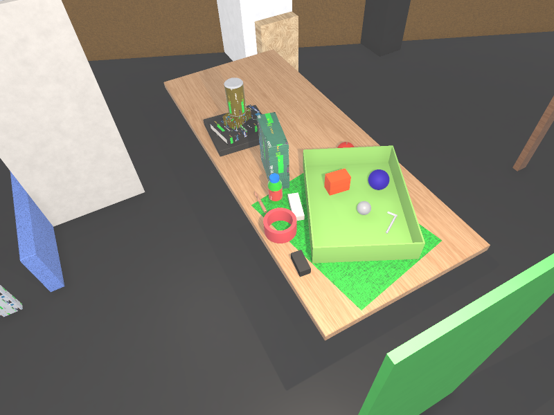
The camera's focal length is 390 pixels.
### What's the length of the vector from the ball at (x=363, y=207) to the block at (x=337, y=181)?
0.12 m.

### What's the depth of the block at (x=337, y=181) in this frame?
1.23 m.

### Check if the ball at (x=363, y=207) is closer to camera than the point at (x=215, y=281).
Yes.

